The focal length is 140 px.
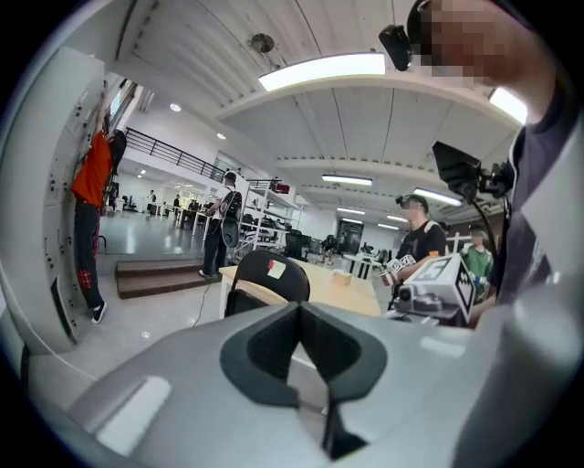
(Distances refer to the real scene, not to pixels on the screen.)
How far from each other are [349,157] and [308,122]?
47.55 inches

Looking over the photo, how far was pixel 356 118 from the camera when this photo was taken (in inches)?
59.92

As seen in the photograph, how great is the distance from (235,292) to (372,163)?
3.211m

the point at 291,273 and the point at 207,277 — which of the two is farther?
the point at 207,277

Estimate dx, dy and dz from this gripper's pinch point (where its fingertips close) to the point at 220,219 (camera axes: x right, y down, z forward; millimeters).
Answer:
(-1053, -261, 1678)

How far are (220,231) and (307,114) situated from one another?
7.081 ft

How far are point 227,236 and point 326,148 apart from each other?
2427 mm

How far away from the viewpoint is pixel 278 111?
67.03 inches

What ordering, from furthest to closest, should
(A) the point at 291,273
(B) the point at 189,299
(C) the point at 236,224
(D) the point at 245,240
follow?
(D) the point at 245,240, (C) the point at 236,224, (B) the point at 189,299, (A) the point at 291,273

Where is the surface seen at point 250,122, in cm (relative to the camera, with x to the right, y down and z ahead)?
(-79.1, -200.5, 198.9)

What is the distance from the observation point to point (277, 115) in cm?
178.4

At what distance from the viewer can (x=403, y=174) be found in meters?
2.242

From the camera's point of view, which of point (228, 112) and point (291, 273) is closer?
point (291, 273)

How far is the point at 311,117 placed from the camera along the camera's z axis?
1715mm

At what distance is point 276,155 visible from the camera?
3158mm

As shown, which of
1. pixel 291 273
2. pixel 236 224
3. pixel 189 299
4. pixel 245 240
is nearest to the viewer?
pixel 291 273

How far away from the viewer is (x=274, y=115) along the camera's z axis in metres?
1.796

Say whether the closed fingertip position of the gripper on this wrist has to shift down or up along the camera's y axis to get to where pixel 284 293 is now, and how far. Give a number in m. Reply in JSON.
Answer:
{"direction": "down", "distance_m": 0.220}

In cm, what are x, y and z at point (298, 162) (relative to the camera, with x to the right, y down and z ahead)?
(9.5, -176.5, 313.1)

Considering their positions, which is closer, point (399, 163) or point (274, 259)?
point (274, 259)

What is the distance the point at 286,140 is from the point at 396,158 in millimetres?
2199

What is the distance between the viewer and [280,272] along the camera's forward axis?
636 mm

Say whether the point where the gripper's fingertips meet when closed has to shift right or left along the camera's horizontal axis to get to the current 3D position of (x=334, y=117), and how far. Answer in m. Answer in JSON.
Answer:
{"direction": "right", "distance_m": 0.569}

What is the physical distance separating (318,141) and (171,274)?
3300 millimetres

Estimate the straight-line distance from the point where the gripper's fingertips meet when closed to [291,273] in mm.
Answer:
519

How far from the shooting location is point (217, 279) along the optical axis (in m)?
1.995

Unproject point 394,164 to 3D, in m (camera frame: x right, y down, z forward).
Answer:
(2.053, -1.436, 2.299)
